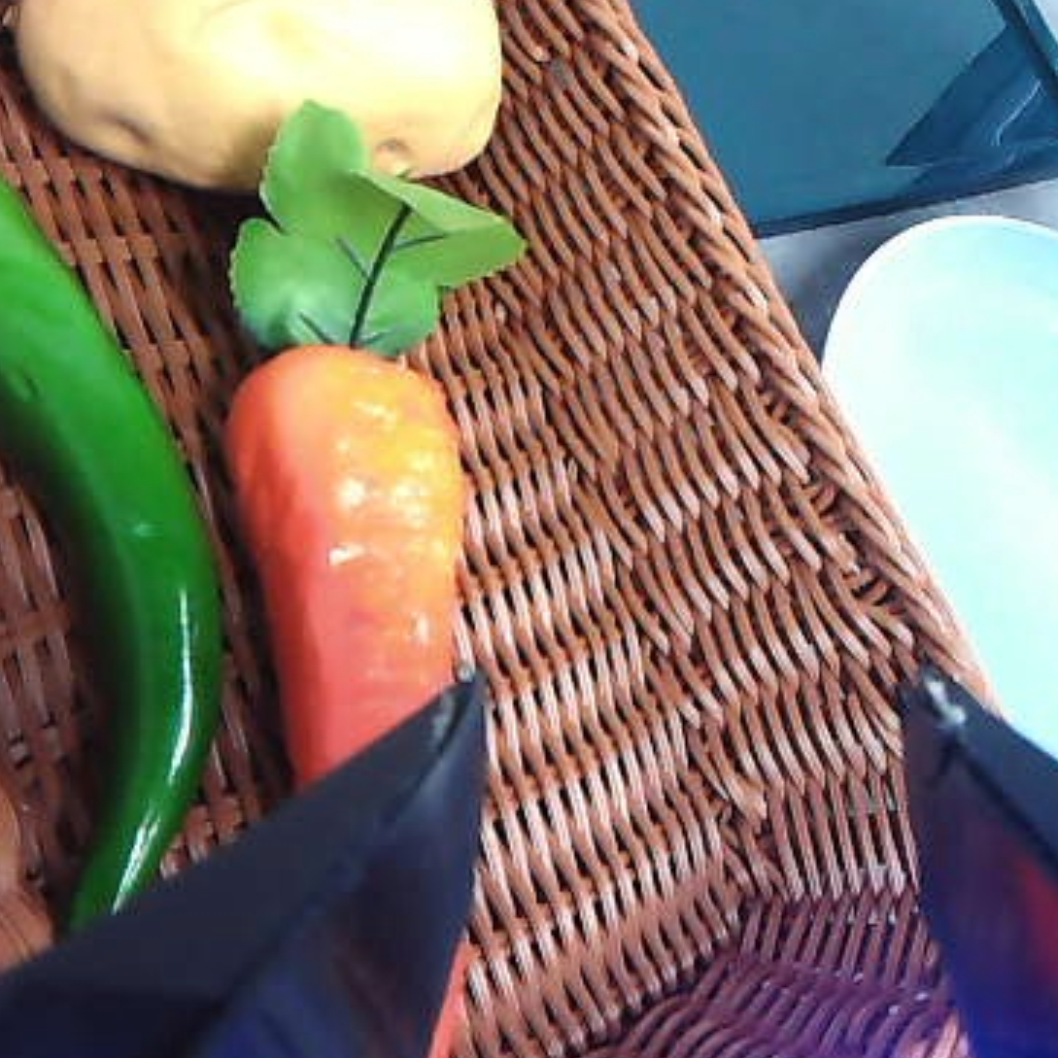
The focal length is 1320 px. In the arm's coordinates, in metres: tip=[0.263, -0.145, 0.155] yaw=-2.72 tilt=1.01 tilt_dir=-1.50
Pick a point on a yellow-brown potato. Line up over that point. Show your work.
Yellow-brown potato: at (263, 18)
Going straight down, the gripper lands at: (322, 971)
Offset right in the image ≈ -0.052 m
Offset up in the image ≈ 0.148 m
Image right, in the arm's axes = (cos(yaw), sin(yaw)) = (cos(-2.72), sin(-2.72)) = (-0.912, -0.409)
Image up, in the arm's axes = (-sin(yaw), cos(yaw)) = (0.409, -0.912)
Move = offset right × image right + offset up × image up = -0.052 × (-0.912, -0.409) + 0.148 × (0.409, -0.912) = (0.108, -0.114) m
New position = tip + move = (0.263, -0.145) + (0.108, -0.114) = (0.371, -0.259) m
Distance to move = √(0.108² + (-0.114)²) = 0.157 m
Lined up already (within 0.02 m)? 0.157 ≥ 0.02, so no
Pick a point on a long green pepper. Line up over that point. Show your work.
Long green pepper: at (24, 389)
Going straight down, the gripper lands at: (322, 971)
Offset right in the image ≈ -0.072 m
Offset up in the image ≈ 0.078 m
Image right, in the arm's axes = (cos(yaw), sin(yaw)) = (cos(-2.72), sin(-2.72)) = (-0.912, -0.409)
Image up, in the arm's axes = (-sin(yaw), cos(yaw)) = (0.409, -0.912)
Move = offset right × image right + offset up × image up = -0.072 × (-0.912, -0.409) + 0.078 × (0.409, -0.912) = (0.098, -0.042) m
New position = tip + move = (0.263, -0.145) + (0.098, -0.042) = (0.361, -0.187) m
Distance to move = √(0.098² + (-0.042)²) = 0.107 m
Lined up already (within 0.02 m)? 0.107 ≥ 0.02, so no
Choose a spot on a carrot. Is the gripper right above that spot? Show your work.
Carrot: at (351, 552)
Going straight down, the gripper lands at: (322, 971)
Offset right in the image ≈ -0.016 m, ignoring height (the point only appears right of the landing spot because of the viewpoint)
Offset up in the image ≈ 0.061 m
Image right, in the arm's axes = (cos(yaw), sin(yaw)) = (cos(-2.72), sin(-2.72)) = (-0.912, -0.409)
Image up, in the arm's axes = (-sin(yaw), cos(yaw)) = (0.409, -0.912)
Move = offset right × image right + offset up × image up = -0.016 × (-0.912, -0.409) + 0.061 × (0.409, -0.912) = (0.040, -0.049) m
New position = tip + move = (0.263, -0.145) + (0.040, -0.049) = (0.303, -0.194) m
Distance to move = √(0.040² + (-0.049)²) = 0.063 m
Lined up (within 0.02 m)? 0.063 ≥ 0.02, so no
